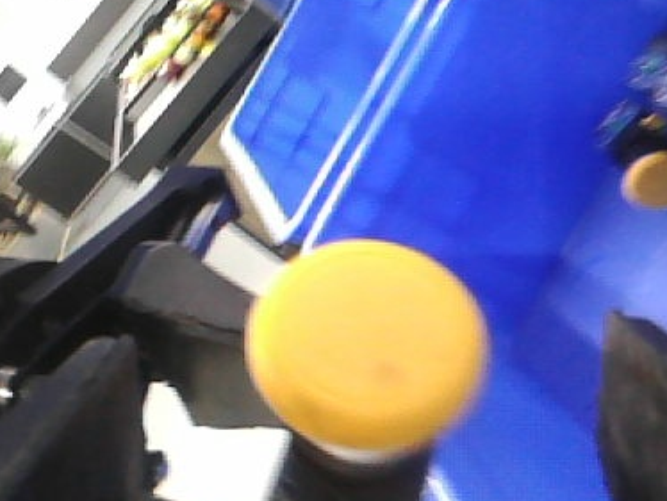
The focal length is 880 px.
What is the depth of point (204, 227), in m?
0.250
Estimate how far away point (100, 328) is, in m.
0.213
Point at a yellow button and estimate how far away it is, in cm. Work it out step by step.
Location: (366, 337)
Opposite edges: (247, 345), (487, 345)
Size in pixels = 487 - 247 = 240 px
Physical size: about 4.0 cm
Distance = focal length * physical size / size in pixels = 880 * 4.0 / 240 = 14.7 cm
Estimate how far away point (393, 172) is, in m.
0.551
